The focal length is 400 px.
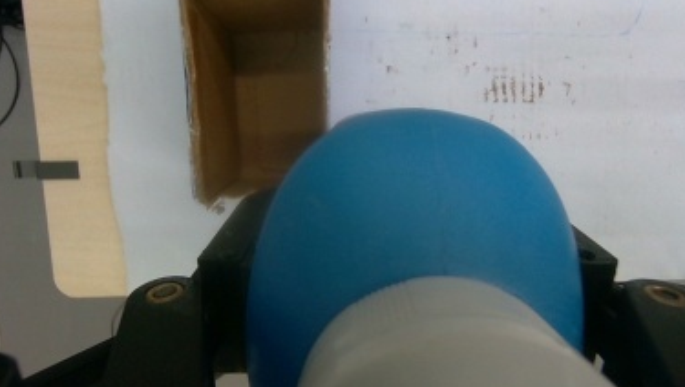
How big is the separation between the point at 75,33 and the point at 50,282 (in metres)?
0.917

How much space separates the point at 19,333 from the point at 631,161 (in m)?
1.437

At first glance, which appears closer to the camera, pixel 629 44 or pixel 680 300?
pixel 680 300

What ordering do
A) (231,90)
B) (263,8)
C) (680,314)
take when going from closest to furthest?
1. (680,314)
2. (263,8)
3. (231,90)

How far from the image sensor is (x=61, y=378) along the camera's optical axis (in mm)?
65

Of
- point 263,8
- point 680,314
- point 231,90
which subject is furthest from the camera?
point 231,90

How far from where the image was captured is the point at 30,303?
3.543ft

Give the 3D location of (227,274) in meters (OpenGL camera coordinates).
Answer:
(-0.022, -0.016, -0.077)

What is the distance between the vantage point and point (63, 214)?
455 mm

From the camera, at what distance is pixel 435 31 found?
1.428ft

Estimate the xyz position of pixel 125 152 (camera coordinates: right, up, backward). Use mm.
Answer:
(-242, 46, -443)

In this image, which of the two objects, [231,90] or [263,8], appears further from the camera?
[231,90]

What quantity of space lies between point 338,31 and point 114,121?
10.45 inches

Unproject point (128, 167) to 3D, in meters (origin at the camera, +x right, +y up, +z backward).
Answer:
(-0.239, 0.030, -0.445)

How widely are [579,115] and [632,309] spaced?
470 millimetres

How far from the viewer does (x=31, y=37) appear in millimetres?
427

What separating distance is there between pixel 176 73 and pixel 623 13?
0.511 m

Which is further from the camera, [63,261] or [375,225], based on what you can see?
[63,261]

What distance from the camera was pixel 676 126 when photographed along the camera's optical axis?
46.9 centimetres

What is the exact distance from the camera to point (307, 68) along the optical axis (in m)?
0.429

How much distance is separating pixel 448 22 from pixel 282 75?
7.59 inches

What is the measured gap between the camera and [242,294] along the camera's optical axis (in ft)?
0.256

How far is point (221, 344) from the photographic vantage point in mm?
80
